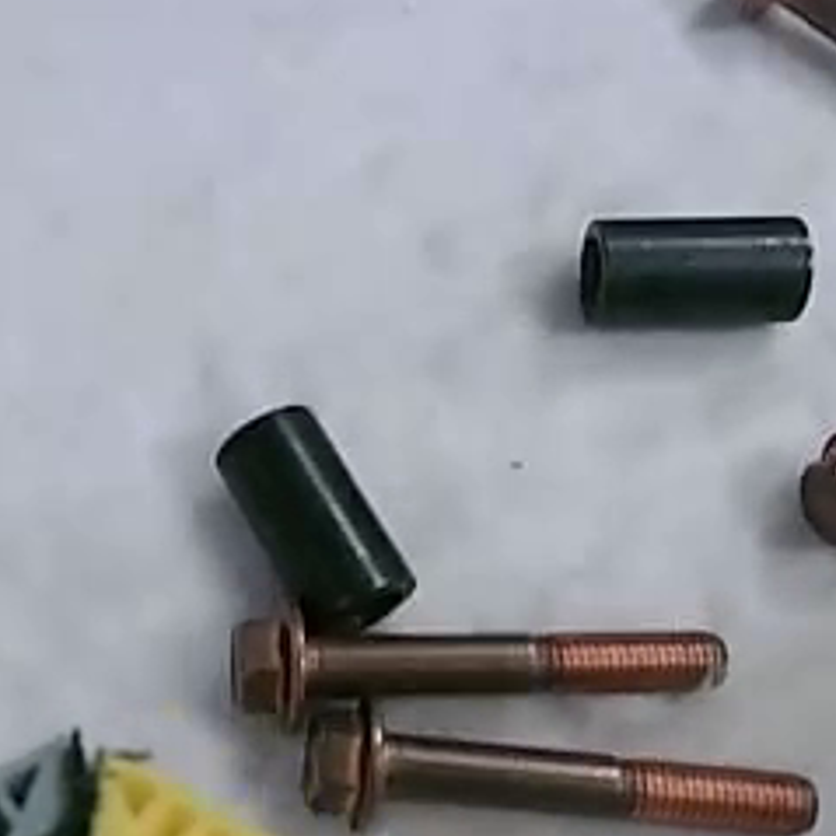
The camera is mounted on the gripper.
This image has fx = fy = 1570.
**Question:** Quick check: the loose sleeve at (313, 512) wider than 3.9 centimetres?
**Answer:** No

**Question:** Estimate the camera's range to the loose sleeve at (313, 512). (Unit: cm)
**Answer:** It's about 23.4 centimetres away.

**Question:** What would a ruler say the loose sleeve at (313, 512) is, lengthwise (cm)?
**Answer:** Around 3.6 centimetres, longest side.

